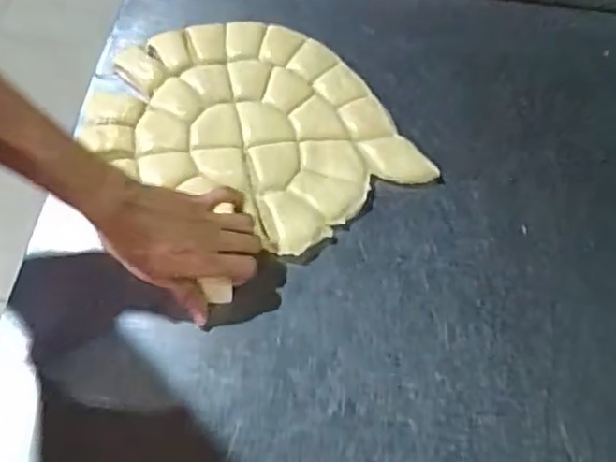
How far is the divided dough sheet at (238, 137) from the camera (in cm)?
66.8
